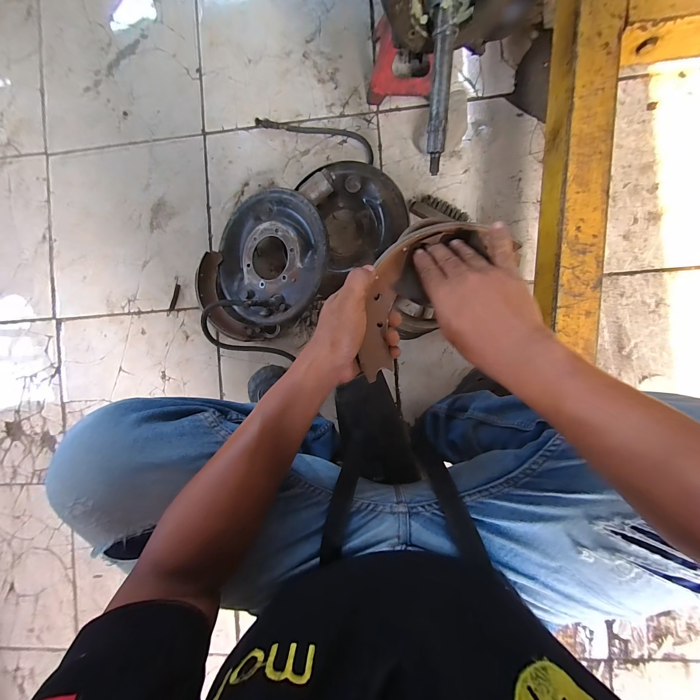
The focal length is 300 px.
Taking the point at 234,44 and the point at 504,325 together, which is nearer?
the point at 504,325

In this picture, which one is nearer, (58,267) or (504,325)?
(504,325)

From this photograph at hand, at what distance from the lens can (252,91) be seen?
672 millimetres

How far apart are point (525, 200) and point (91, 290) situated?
1015 mm

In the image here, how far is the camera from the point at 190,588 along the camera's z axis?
0.23 m

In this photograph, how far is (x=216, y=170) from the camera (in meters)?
0.69

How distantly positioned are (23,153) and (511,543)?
124.2 cm

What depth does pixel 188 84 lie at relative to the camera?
0.69 m

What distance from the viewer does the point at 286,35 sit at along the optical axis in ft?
2.17

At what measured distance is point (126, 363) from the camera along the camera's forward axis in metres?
0.71

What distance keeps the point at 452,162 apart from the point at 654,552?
2.275 ft

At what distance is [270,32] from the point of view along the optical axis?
2.179 feet

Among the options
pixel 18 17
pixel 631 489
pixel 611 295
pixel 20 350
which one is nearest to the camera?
pixel 631 489

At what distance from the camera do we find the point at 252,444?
0.26 m

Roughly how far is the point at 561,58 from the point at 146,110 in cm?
86.3

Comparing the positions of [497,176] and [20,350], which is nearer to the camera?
[497,176]

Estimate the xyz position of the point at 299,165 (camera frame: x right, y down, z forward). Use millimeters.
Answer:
(-114, -419, 672)

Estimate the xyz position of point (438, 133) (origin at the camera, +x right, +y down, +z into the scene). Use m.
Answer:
(0.127, -0.312, 0.426)

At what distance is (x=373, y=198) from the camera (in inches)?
23.58

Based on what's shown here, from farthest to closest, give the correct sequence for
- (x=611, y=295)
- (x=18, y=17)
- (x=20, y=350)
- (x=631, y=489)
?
(x=20, y=350) → (x=18, y=17) → (x=611, y=295) → (x=631, y=489)

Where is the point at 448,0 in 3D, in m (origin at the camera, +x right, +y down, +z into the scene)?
(0.117, -0.416, 0.354)

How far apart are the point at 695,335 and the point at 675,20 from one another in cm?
59.8

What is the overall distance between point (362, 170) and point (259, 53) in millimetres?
380
